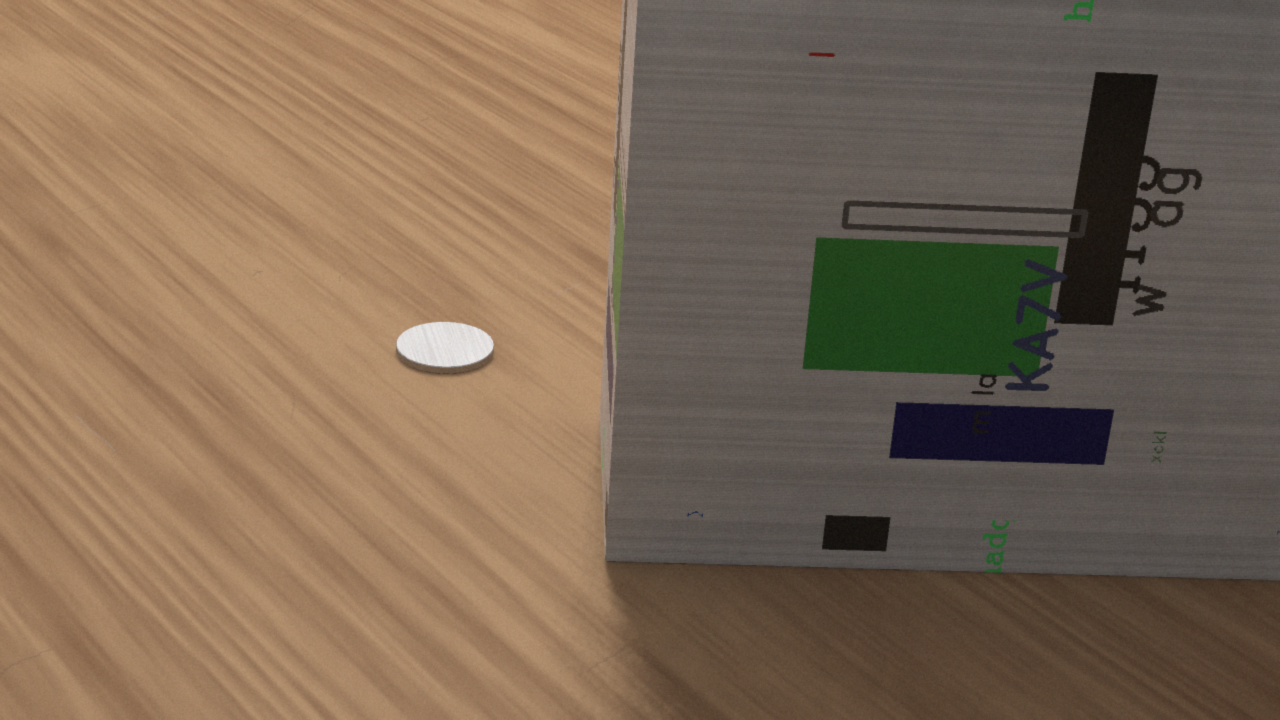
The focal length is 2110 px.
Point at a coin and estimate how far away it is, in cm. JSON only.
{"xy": [445, 347], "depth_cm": 50.9}
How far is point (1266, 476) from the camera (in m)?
0.429
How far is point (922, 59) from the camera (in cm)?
38.4
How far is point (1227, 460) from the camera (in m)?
0.426
